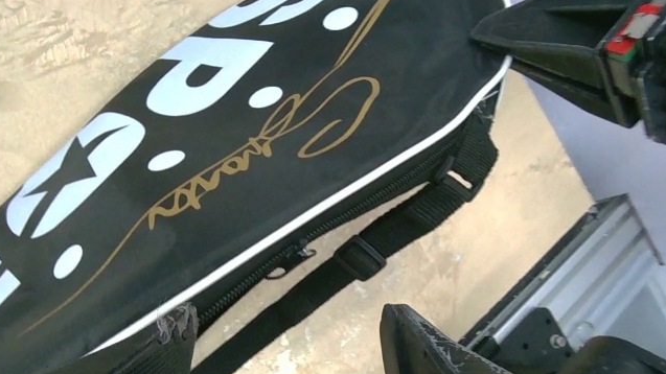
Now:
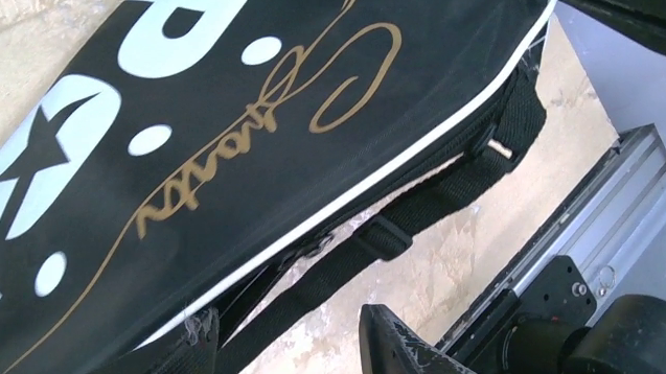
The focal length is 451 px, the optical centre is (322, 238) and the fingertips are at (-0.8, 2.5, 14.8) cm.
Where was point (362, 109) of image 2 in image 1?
[343, 142]
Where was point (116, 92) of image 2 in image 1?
[142, 125]
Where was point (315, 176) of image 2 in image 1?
[299, 187]
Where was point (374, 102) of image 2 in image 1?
[354, 137]
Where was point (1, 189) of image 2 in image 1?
[32, 199]
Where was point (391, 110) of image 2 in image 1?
[367, 142]
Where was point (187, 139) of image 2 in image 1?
[197, 161]
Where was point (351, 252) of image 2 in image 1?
[332, 271]
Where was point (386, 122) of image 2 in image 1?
[363, 150]
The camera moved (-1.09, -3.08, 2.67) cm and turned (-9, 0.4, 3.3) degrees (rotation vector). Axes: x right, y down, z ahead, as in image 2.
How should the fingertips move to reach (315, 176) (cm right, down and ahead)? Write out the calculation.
Same point in image 1: (299, 187)
Lens distortion: small
With the camera's turn undone = (299, 187) rotated by (9, -0.4, -3.3) degrees = (290, 115)
Parallax in y = 115 − 176 = -61 px
Pixels from centre = 115 − 238 = -123 px
Depth = (focal length × move down − pixels from centre × move ahead) / parallax = (451 × (-3.08) − (-123) × 2.67) / (-61) = (-1389.08 − (-328.41)) / (-61) = -1060.67 / (-61) = 17.4 cm
Right of the camera = (x − centre x) × depth / focal length = (315 − 322) × 17.4 / 451 = -0.3 cm
Down from the camera = (y − centre y) × depth / focal length = (176 − 238) × 17.4 / 451 = -2.4 cm
From the fingertips = (right, down, depth) − fingertips = (-0.3, -2.4, 17.4) − (-0.8, 2.5, 14.8) = (0.5, -4.9, 2.6) cm
Is that point where the fingertips would close? no
